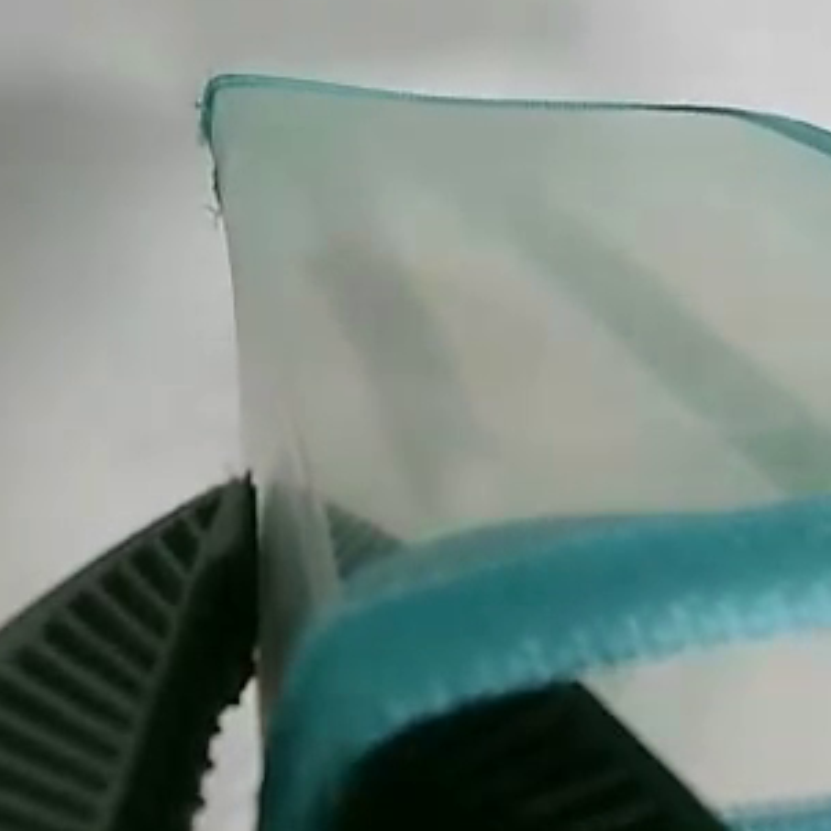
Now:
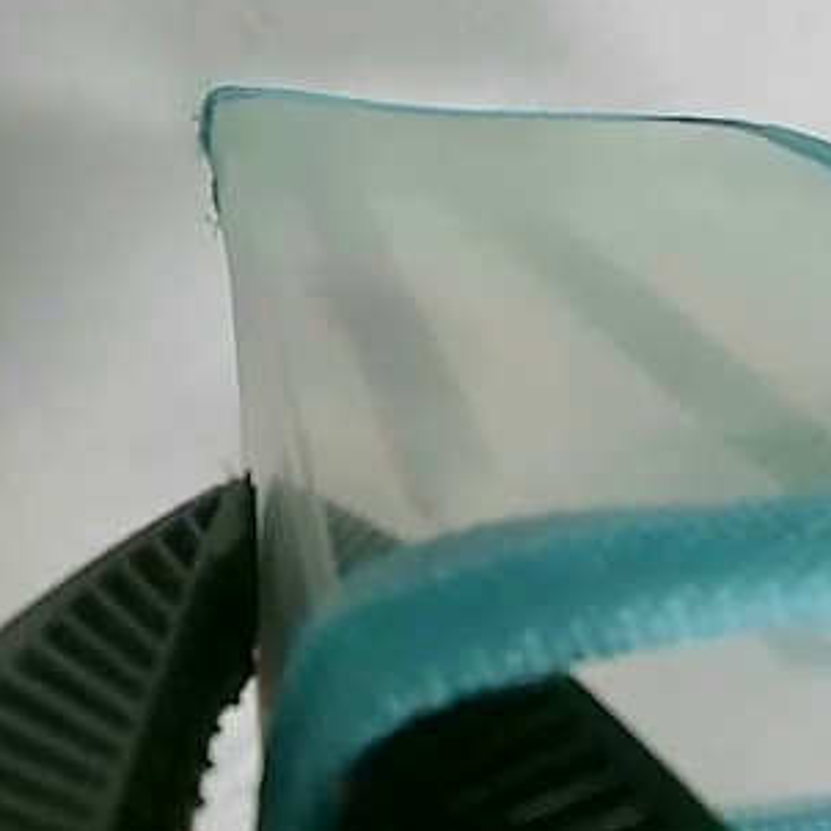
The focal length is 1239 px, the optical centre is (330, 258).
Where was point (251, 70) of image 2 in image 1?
[335, 48]
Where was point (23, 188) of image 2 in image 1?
[105, 149]
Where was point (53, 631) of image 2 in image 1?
on the gripper
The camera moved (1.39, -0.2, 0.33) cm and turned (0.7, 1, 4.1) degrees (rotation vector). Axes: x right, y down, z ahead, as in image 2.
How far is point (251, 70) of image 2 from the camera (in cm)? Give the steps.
In image 1: (335, 48)
Lens distortion: small
With the camera's turn undone = (335, 48) rotated by (-0.7, -1, -4.1) degrees = (299, 64)
Disparity in x = 299 - 251 = 48 px
Pixels from centre = 299 - 330 = -31 px
Depth = (focal length · move right - pixels from centre · move ahead) / disparity = (1239 · 1.39 - (-31) · 0.33) / 48 = (1722.21 - (-10.23)) / 48 = 1732.44 / 48 = 36.1 cm
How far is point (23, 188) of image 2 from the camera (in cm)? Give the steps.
In image 1: (105, 149)
Lens distortion: small
With the camera's turn undone = (105, 149) rotated by (-0.7, -1, -4.1) degrees = (76, 181)
Disparity in x = 76 - 23 = 53 px
Pixels from centre = 76 - 330 = -254 px
Depth = (focal length · move right - pixels from centre · move ahead) / disparity = (1239 · 1.39 - (-254) · 0.33) / 53 = (1722.21 - (-83.82)) / 53 = 1806.03 / 53 = 34.1 cm
